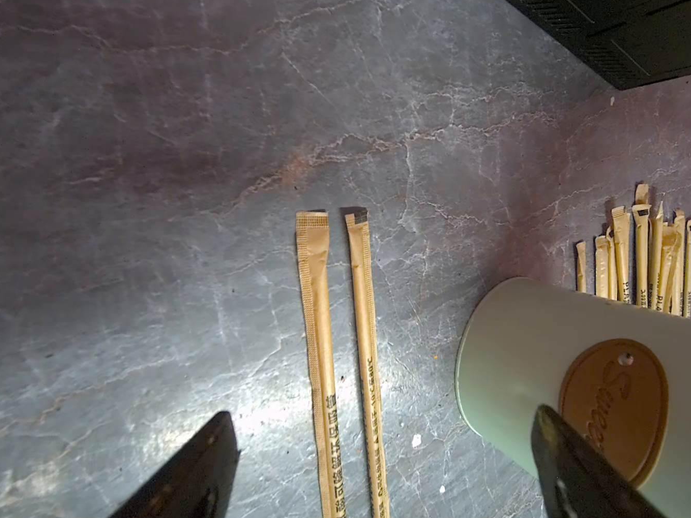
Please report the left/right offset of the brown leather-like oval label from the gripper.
right by 9.7 centimetres
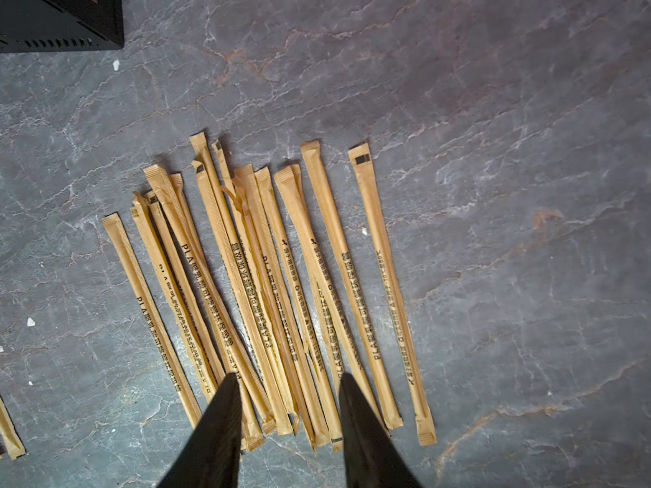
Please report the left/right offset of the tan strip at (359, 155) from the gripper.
right by 5.0 centimetres
